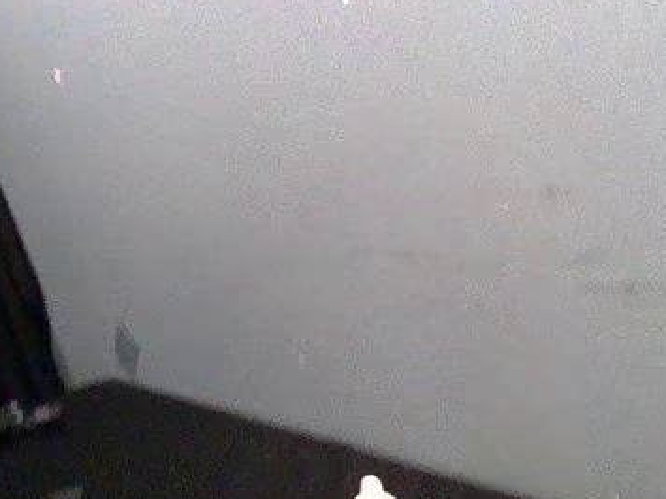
Would you say point x=616, y=49 sits under 22 inches away from the camera? -> Yep.
Estimate the distance between the camera and point x=542, y=411. -> 19.1 inches.
does point x=132, y=432 sit further than 62 inches away from the lens -> Nope.
Point x=420, y=268 and point x=149, y=268: how much farther off is the second one? -> 10.7 inches.
how far away is point x=473, y=204 from the camera in this shot -> 18.7 inches.
How far does point x=388, y=176 lie from the point of view of this shot? -> 20.4 inches.
